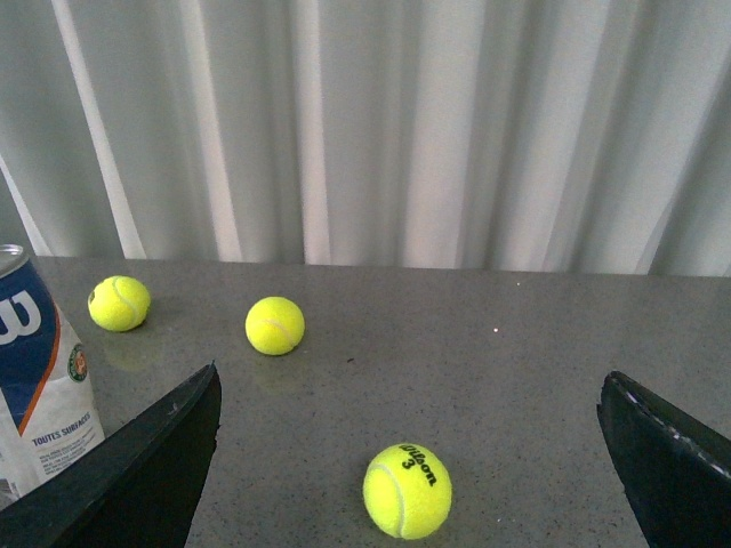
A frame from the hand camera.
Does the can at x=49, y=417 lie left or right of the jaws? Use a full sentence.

From the hand's current position, the can at x=49, y=417 is to the left.

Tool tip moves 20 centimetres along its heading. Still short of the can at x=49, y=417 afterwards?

No

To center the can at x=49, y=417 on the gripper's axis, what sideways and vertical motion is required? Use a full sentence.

In the tool frame, pointing the fingers straight at the can at x=49, y=417 calls for a shift of 20.3 centimetres to the left and 14.3 centimetres down.

